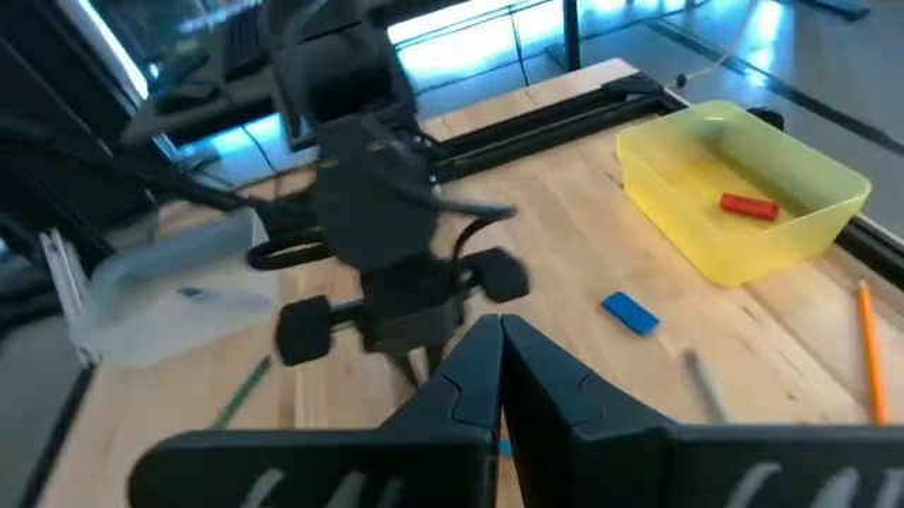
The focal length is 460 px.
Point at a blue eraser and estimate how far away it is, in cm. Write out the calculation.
Location: (626, 309)
Endpoints: (609, 297), (651, 329)
Size in the image = √((651 − 609)² + (329 − 297)²) = 53 px
Real size ≈ 4.4 cm
Depth = focal length × real size / size in the image = 460 × 4.4 / 53 = 38.2 cm
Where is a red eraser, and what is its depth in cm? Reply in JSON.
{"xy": [752, 206], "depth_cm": 44.1}
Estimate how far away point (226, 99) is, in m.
0.82
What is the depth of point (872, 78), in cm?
201.1
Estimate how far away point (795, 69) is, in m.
2.19
